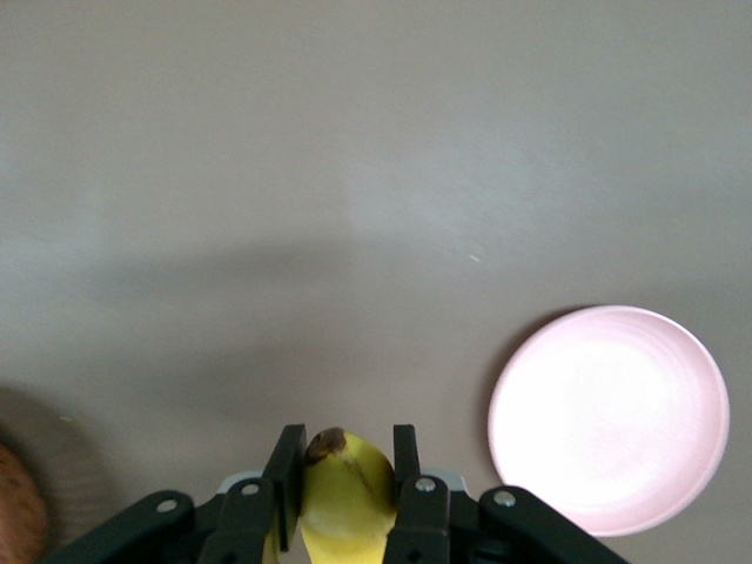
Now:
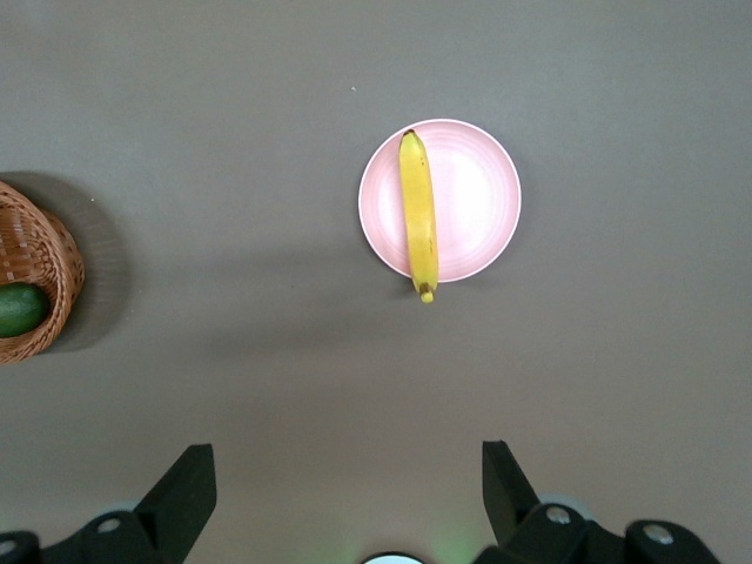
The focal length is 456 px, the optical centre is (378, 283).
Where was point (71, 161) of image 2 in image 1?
[34, 362]
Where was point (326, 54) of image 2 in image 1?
[433, 208]
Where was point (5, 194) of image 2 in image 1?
out of view
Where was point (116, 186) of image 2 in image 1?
[106, 397]
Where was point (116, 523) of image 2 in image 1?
on the gripper
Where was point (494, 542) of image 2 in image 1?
on the gripper
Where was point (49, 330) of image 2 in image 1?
out of view
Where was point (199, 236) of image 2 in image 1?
[234, 467]
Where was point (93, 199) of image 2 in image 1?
[67, 417]
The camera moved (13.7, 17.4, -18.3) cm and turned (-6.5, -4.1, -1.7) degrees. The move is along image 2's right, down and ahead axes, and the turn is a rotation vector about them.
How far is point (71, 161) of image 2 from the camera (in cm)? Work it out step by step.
In image 1: (34, 362)
Lens distortion: small
Without the rotation = (34, 362) rotated by (6.5, 4.1, 1.7) degrees = (85, 298)
Shift in y = 298 − 161 = 137 px
Pixels from centre = 298 − 283 = 15 px
Depth = (focal length × move down − pixels from centre × move ahead) ÷ shift = (456 × 17.4 − 15 × (-18.3)) ÷ 137 = (7934.4 − (-274.5)) ÷ 137 = 8208.9 ÷ 137 = 59.9 cm
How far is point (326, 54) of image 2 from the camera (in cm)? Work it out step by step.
In image 1: (433, 208)
Lens distortion: small
Without the rotation = (433, 208) rotated by (6.5, 4.1, 1.7) degrees = (471, 155)
Shift in x = 471 − 326 = 145 px
Pixels from centre = 471 − 378 = 93 px
Depth = (focal length × move right − pixels from centre × move ahead) ÷ shift = (456 × 13.7 − 93 × (-18.3)) ÷ 145 = (6247.2 − (-1701.9)) ÷ 145 = 7949.1 ÷ 145 = 54.8 cm
